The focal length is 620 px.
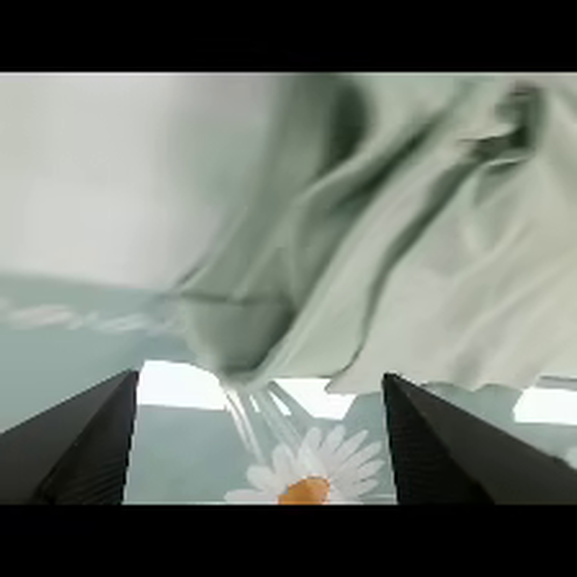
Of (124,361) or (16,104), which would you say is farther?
(124,361)

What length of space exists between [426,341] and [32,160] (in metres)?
0.245

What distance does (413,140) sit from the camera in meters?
0.283

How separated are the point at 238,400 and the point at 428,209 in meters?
0.138

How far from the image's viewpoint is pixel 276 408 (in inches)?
13.36

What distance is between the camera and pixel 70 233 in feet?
0.766

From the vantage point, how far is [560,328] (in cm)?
42.9

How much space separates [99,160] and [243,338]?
0.377 feet

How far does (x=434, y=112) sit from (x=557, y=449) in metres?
0.367

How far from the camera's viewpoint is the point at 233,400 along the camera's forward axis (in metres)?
0.321

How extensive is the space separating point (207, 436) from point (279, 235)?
118 mm

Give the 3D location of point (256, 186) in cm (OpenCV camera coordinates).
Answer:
(-0.5, -4.7, 25.9)

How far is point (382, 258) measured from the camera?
31.5 cm

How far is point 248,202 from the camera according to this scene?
261mm

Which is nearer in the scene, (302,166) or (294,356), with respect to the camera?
(302,166)

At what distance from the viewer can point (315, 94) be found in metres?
0.248

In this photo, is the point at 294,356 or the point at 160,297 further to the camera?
the point at 294,356

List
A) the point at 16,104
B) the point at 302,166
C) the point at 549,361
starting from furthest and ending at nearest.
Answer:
1. the point at 549,361
2. the point at 302,166
3. the point at 16,104

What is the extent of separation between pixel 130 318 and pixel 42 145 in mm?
83

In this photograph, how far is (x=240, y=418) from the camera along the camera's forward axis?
1.084ft

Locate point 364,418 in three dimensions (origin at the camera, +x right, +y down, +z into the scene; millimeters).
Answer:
(59, 74, 380)

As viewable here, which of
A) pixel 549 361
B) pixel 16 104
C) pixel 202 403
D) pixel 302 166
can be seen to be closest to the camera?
pixel 16 104

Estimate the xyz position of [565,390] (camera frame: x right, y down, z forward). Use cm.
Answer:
(22.9, 7.1, 47.8)
